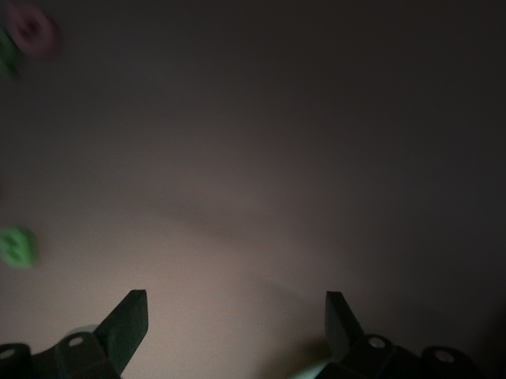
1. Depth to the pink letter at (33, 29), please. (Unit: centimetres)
~23.8cm
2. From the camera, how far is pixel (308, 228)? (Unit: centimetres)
~24.7cm
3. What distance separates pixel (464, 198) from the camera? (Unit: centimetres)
~23.5cm
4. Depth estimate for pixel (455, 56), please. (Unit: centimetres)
~22.1cm
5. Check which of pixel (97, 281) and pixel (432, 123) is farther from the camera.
pixel (97, 281)
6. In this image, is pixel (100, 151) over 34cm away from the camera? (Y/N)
N
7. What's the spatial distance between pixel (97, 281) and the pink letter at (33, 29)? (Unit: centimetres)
~21.2cm
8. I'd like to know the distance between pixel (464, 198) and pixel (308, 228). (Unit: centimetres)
~12.3cm
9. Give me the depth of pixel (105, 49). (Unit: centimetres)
~23.7cm
